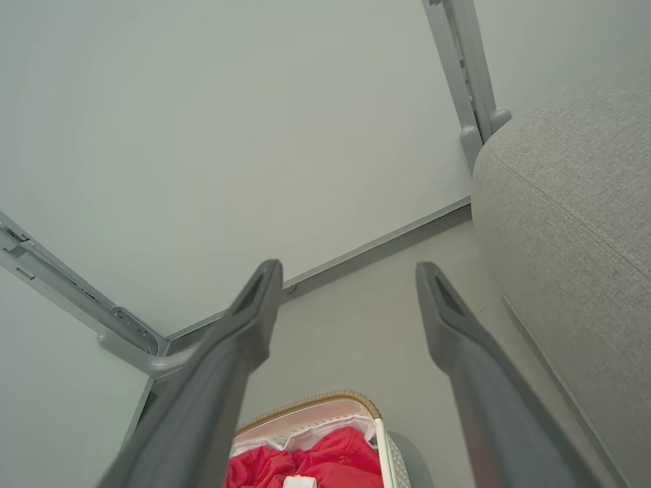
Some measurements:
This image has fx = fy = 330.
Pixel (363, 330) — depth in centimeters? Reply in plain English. The picture puts pixel (363, 330) at a depth of 71.9 cm.
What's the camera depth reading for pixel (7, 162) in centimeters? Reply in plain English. By my estimate, pixel (7, 162) is 65.9 cm from the camera.
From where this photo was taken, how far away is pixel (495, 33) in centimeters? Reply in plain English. The estimated depth of pixel (495, 33) from the camera is 57.4 cm.
